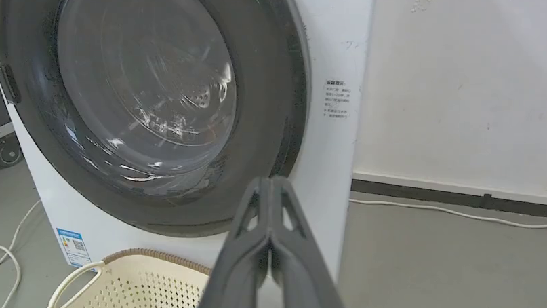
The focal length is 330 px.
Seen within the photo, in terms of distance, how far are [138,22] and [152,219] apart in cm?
30.6

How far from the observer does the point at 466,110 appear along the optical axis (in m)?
0.891

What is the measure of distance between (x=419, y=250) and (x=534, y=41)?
1.878 feet

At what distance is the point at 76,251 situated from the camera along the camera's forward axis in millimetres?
719

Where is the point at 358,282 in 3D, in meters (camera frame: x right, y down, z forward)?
(0.196, 0.298, 0.761)

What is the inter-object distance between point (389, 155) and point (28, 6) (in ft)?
2.981

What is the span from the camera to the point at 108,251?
2.251ft

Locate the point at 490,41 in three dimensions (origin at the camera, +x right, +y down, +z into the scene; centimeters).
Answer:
(52.4, -27.1, 81.5)

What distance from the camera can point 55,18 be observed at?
1.577 ft

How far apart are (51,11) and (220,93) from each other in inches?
10.73

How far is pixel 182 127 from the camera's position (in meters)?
0.538

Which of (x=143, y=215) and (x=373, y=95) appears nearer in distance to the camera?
(x=143, y=215)

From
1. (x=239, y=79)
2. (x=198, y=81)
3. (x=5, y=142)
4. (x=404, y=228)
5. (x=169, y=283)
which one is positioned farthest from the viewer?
(x=5, y=142)

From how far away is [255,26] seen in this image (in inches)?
14.62

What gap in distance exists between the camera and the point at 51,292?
28.34 inches

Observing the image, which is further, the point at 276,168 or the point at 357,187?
the point at 357,187

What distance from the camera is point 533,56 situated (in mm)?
804

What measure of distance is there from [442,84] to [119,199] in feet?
2.684

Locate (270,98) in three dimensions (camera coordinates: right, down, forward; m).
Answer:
(-0.004, -0.066, 0.397)

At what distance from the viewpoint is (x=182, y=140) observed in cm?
54.7

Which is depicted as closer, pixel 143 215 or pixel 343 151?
pixel 343 151

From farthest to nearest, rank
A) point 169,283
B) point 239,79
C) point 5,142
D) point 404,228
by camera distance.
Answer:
point 5,142
point 404,228
point 169,283
point 239,79

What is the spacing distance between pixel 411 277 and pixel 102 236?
2.284ft
